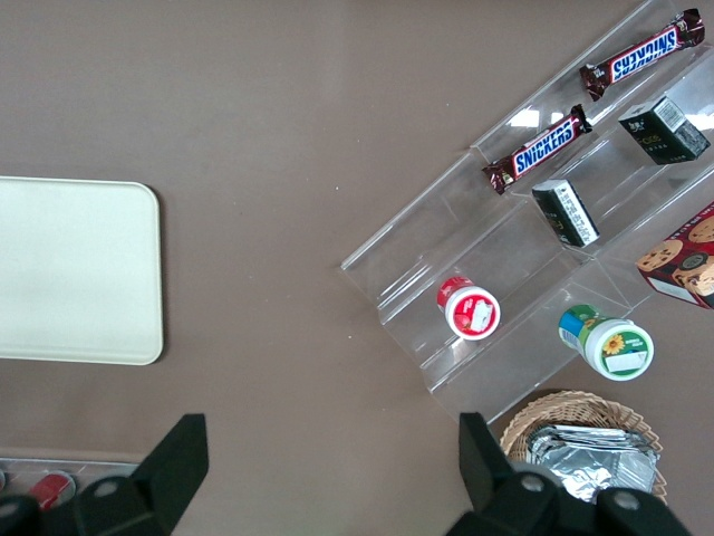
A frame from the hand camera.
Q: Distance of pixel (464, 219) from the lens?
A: roughly 23.3 inches
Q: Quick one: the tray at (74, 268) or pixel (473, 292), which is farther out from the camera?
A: the tray at (74, 268)
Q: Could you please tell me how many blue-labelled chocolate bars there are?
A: There are two chocolate bars.
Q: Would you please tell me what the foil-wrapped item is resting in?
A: The foil-wrapped item is in the round wicker basket.
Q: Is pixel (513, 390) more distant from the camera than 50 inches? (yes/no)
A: no
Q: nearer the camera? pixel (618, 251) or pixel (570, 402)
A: pixel (618, 251)
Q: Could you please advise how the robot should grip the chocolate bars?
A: Gently, to avoid crushing them
